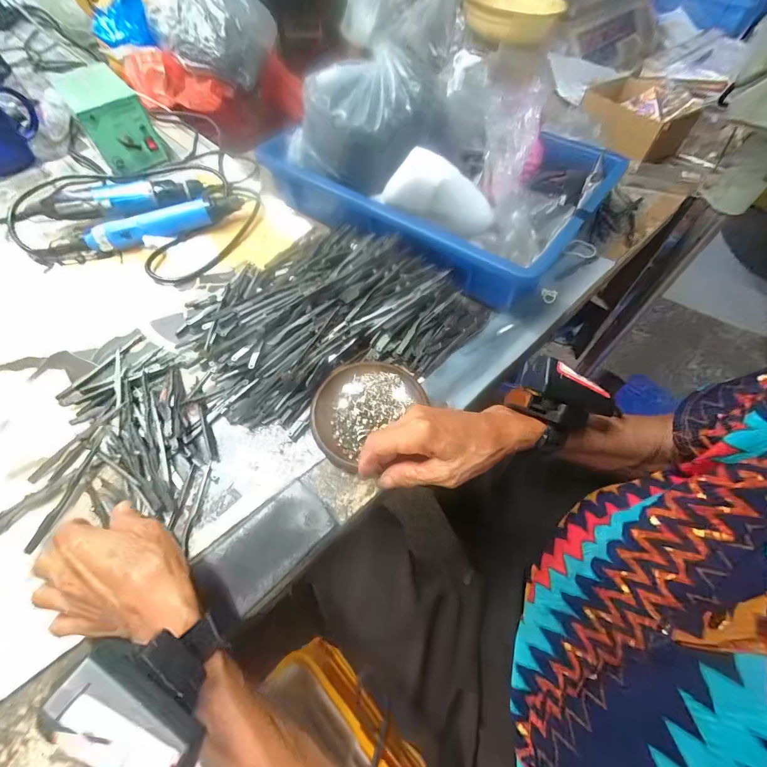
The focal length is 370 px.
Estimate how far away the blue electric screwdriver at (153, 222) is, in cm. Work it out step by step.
Edge pixels: (85, 244), (242, 205)
Physical span across the view ≈ 23.0 cm
Span in pixels = √((242 − 85)² + (244 − 205)²) = 162 px
Depth = focal length × physical span / span in pixels = 370 × 23.0 / 162 = 52.5 cm
